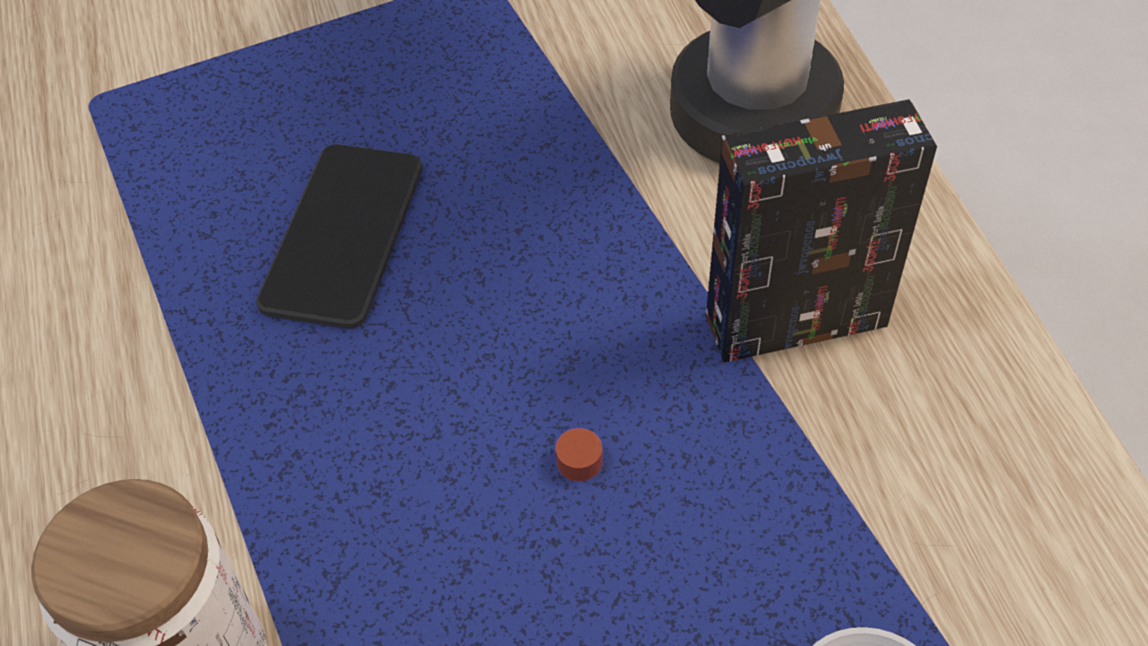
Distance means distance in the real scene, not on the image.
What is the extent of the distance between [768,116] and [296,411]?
1.151ft

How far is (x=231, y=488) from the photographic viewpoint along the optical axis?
74.1cm

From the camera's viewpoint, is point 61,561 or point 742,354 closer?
point 61,561

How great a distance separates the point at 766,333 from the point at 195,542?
1.140 ft

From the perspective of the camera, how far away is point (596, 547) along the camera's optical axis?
714 millimetres

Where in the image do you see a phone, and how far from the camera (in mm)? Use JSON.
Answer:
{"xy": [340, 237], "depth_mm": 839}

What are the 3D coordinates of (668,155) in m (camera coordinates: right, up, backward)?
(0.063, 0.111, -0.887)

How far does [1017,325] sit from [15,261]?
2.042 ft

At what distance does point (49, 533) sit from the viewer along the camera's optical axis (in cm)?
58.0

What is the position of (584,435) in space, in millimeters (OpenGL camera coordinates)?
(6, -62, -739)

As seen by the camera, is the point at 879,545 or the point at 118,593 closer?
the point at 118,593

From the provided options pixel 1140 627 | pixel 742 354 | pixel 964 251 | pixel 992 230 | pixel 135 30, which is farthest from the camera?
pixel 992 230

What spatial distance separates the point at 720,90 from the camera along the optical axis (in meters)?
0.866

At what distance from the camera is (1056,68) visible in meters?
1.844

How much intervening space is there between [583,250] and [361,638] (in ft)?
0.925

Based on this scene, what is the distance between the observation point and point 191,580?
56.9cm

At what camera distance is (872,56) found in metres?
1.868

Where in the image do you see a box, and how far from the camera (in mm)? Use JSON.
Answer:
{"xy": [814, 227], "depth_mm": 702}

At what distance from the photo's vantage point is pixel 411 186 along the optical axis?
34.03 inches
